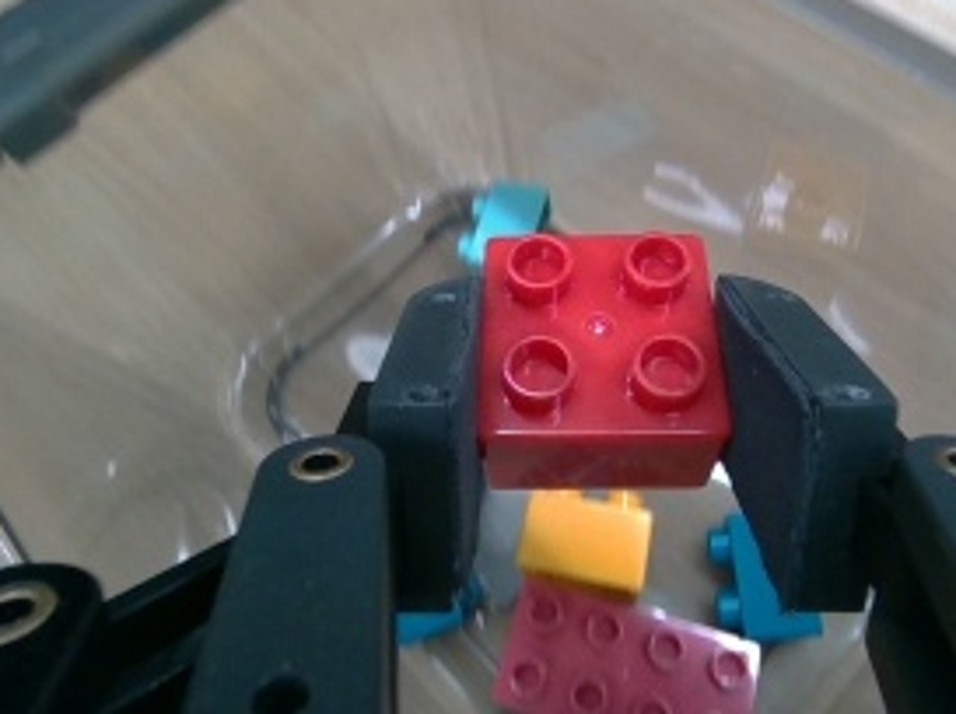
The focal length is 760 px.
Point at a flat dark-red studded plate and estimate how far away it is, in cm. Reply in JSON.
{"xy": [628, 666], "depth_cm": 19.2}
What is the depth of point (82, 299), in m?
0.203
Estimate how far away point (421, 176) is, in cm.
28.1
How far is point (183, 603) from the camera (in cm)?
6.3
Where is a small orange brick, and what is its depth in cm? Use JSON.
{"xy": [586, 544], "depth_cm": 18.8}
